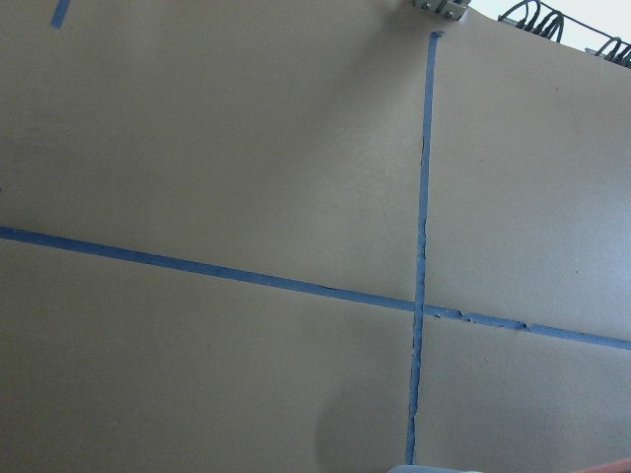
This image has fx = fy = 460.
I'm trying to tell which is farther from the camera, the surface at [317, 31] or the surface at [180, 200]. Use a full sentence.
Of the surface at [317, 31] and the surface at [180, 200], the more distant from the viewpoint is the surface at [317, 31].
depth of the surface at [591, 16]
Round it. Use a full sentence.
The distance between the lens and the surface at [591, 16] is 28 inches.
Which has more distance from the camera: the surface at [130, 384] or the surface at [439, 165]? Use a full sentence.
Of the surface at [439, 165] and the surface at [130, 384], the one farther from the camera is the surface at [439, 165].
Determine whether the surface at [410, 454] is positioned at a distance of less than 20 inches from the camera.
yes
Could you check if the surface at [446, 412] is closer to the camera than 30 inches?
yes
